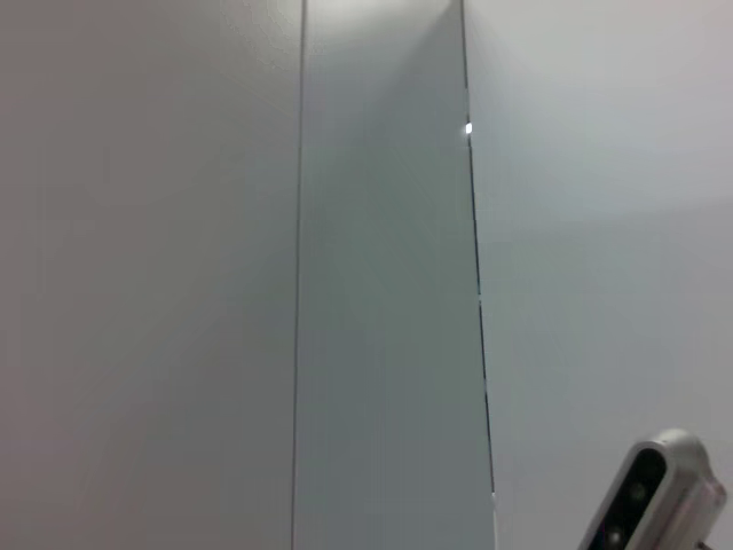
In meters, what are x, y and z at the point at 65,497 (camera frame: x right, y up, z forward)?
(-0.168, -0.126, 0.404)

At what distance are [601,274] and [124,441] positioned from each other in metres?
0.62

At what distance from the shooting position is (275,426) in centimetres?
56.5

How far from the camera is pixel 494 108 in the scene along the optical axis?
101.2cm

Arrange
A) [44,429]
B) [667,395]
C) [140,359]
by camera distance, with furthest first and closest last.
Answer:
[667,395] > [140,359] > [44,429]

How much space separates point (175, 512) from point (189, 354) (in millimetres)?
107

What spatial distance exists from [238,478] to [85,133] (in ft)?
0.88

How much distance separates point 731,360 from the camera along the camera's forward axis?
76.5 cm

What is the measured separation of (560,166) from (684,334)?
0.878ft

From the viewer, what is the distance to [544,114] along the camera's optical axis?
3.141 ft

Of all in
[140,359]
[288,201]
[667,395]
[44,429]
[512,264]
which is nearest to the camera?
[44,429]

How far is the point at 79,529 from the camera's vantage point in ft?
1.34

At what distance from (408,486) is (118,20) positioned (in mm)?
509

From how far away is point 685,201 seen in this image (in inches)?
32.20

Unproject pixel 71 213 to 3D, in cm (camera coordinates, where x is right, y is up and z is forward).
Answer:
(-17.9, 4.0, 43.8)

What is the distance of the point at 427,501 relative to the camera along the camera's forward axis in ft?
2.47

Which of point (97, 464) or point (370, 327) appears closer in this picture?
point (97, 464)

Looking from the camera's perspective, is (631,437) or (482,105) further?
(482,105)

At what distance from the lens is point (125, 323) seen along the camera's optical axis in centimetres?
45.9

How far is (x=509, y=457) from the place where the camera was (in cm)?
88.5

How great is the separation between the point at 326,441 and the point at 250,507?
0.362ft

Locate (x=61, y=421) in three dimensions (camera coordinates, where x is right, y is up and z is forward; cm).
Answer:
(-17.3, -8.3, 41.0)

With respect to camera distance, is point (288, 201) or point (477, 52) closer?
point (288, 201)
